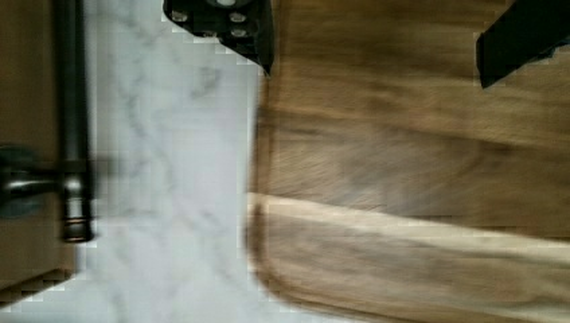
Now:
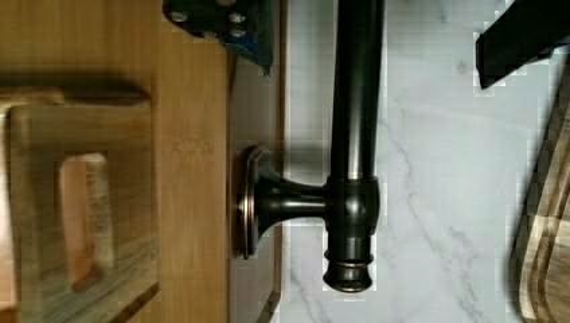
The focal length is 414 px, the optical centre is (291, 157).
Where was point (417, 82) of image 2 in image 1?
[169, 105]
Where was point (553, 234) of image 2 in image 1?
[263, 206]
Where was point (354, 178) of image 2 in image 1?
[72, 161]
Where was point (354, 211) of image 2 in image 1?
[74, 183]
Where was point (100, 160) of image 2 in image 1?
out of view
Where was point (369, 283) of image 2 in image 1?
[91, 234]
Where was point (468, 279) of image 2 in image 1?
[218, 249]
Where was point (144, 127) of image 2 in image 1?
out of view
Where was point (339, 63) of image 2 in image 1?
[62, 85]
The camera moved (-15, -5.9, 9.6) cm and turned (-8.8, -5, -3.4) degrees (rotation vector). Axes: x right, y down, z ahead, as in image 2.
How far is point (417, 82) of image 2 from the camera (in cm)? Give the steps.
Same point in image 1: (169, 105)
Lens distortion: small
Without the rotation = (169, 105) rotated by (8.8, 5, 3.4) degrees = (209, 34)
Disparity in x = 209 - 417 = -208 px
Pixels from centre = 209 - 291 = -82 px
Depth = (focal length * move right - pixels from centre * move ahead) / disparity = (414 * (-15) - (-82) * 9.6) / (-208) = (-6210 - (-787.2)) / (-208) = -5422.8 / (-208) = 26.1 cm
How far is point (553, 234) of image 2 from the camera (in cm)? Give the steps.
Same point in image 1: (263, 206)
Lens distortion: small
Without the rotation = (263, 206) rotated by (8.8, 5, 3.4) degrees = (298, 141)
Disparity in x = 298 - 553 = -255 px
Pixels from centre = 298 - 291 = 7 px
Depth = (focal length * move right - pixels from centre * move ahead) / disparity = (414 * (-15) - 7 * 9.6) / (-255) = (-6210 - 67.2) / (-255) = -6277.2 / (-255) = 24.6 cm
